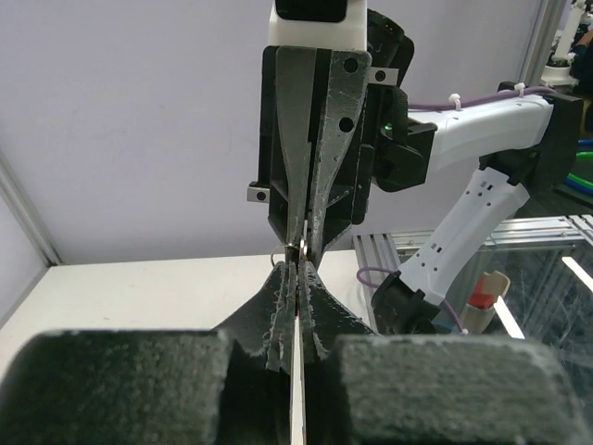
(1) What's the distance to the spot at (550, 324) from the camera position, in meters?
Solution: Around 0.617 meters.
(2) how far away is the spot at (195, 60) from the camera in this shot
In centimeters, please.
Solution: Around 62.4 centimeters.
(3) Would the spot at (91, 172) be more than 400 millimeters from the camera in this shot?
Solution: Yep.
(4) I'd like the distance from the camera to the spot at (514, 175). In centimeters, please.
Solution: Around 42.4 centimeters.
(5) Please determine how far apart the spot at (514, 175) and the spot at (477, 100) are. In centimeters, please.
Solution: Around 10.3 centimeters.
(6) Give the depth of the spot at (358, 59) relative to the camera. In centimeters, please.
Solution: Around 19.0 centimeters.
